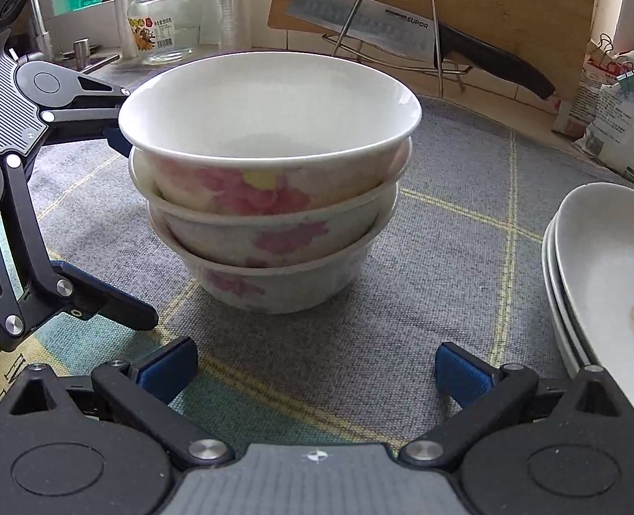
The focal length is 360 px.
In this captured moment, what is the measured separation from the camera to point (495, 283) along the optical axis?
181mm

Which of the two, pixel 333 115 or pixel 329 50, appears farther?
pixel 329 50

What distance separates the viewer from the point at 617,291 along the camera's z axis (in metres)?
0.154

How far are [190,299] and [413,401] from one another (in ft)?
0.369

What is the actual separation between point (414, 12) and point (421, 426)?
364 millimetres

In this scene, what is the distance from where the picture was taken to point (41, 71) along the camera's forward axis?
0.442 feet

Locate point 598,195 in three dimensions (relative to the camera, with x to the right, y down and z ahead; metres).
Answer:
(0.170, -0.037, 0.169)

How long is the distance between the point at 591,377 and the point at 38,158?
404 millimetres

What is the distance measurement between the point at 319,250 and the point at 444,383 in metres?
0.072

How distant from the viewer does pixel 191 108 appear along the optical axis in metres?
0.146

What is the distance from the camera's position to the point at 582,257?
0.525 ft

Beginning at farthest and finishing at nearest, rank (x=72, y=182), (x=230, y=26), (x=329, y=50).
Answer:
(x=329, y=50) > (x=230, y=26) > (x=72, y=182)

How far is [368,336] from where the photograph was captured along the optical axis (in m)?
0.159

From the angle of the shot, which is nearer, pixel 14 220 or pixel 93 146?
pixel 14 220

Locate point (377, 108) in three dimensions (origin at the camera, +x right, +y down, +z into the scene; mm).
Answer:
(26, -63, 144)

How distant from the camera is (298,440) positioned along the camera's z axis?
12.6cm

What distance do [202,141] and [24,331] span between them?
110 millimetres

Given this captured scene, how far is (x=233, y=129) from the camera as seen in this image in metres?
0.163

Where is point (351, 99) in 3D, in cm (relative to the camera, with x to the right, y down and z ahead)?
(1.6, -7.2, 15.4)

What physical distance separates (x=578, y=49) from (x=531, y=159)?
0.144m

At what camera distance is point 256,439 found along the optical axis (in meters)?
0.125

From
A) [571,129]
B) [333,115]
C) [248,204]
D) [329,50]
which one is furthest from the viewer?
[329,50]
